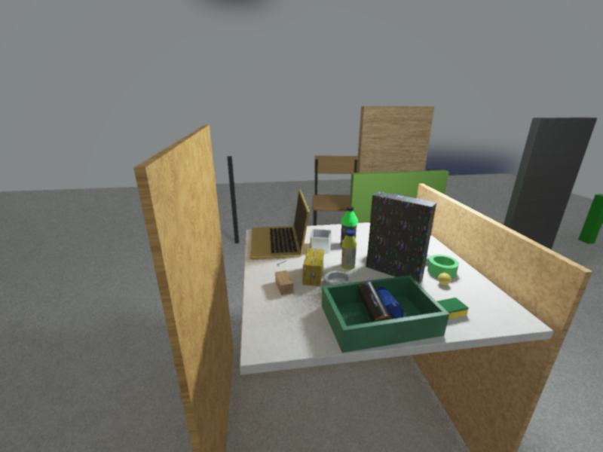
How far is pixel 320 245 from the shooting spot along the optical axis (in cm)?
130.4

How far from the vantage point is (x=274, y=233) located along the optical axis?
4.831 feet

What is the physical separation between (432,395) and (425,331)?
961mm

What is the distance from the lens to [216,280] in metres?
1.320

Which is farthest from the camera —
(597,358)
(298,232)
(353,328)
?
(597,358)

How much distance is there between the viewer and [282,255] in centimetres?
127.9

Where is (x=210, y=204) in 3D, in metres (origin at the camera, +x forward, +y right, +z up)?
(1.270, -0.372, 0.088)

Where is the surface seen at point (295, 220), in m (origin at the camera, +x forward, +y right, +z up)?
(1.505, -0.027, 0.027)

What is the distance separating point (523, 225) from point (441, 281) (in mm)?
1417

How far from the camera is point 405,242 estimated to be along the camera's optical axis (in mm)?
1079

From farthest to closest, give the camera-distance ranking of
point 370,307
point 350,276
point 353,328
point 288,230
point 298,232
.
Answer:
point 288,230 → point 298,232 → point 350,276 → point 370,307 → point 353,328

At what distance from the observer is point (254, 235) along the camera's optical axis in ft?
4.786

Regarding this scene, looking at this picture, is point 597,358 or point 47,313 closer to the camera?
point 597,358

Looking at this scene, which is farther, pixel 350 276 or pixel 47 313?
pixel 47 313

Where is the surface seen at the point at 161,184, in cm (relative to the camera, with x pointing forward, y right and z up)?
(63.5, -28.6, 8.6)

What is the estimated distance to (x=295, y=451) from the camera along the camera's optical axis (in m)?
1.308

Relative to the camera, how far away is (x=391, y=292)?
3.321ft

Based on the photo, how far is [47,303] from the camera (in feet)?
7.330

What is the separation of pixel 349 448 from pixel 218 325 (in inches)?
29.99

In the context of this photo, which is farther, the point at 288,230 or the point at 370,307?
the point at 288,230

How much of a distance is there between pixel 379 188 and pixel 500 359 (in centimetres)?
149.5

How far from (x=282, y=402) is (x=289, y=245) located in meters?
0.796

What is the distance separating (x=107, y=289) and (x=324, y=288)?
2.162 m
